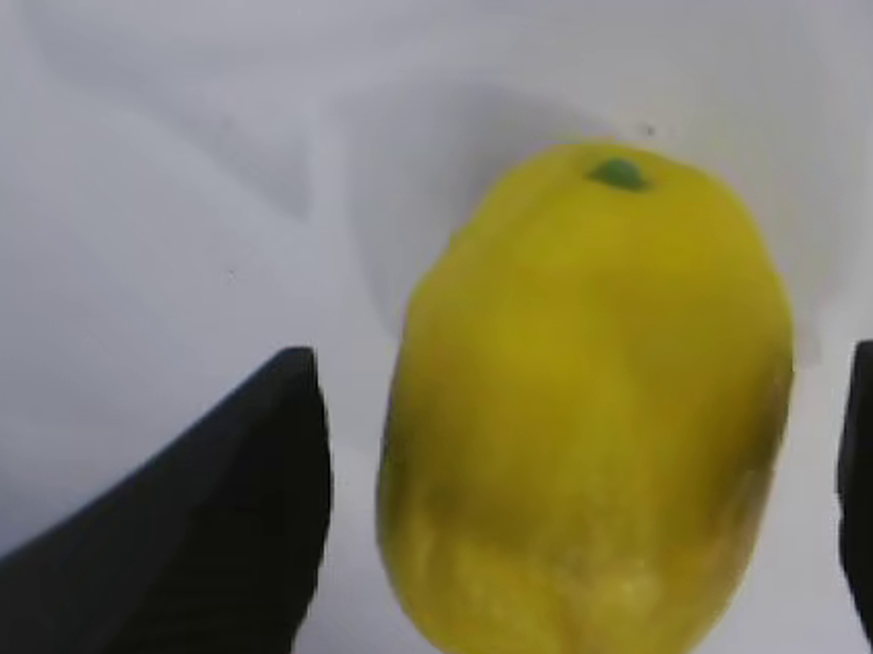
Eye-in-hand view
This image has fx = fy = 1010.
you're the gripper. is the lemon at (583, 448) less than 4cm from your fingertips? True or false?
True
